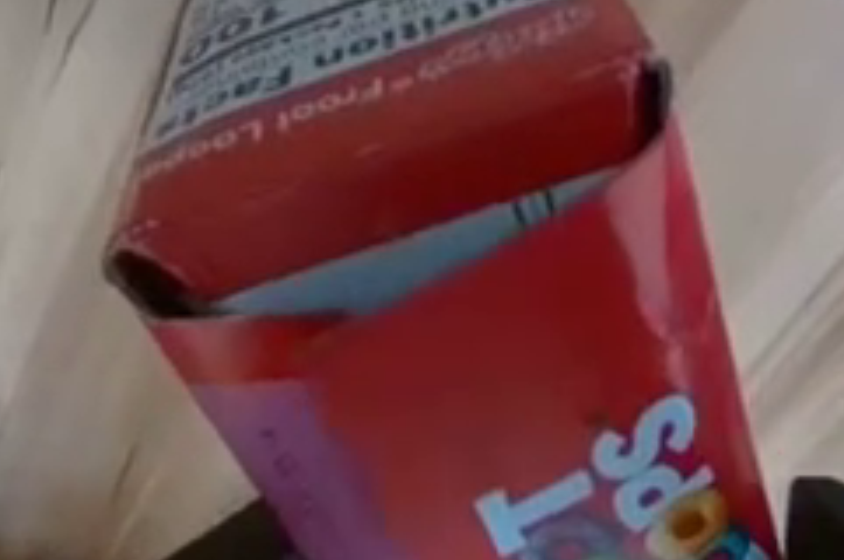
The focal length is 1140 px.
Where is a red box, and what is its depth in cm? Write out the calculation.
Location: (481, 432)
Endpoints: (251, 482), (698, 206)
Size in pixels = √((698 − 251)² + (482 − 206)²) = 525 px
Real size ≈ 3.8 cm
Depth = focal length × real size / size in pixels = 1140 × 3.8 / 525 = 8.3 cm
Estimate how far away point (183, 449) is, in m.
0.240
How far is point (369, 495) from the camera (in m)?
0.082
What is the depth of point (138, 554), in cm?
25.6
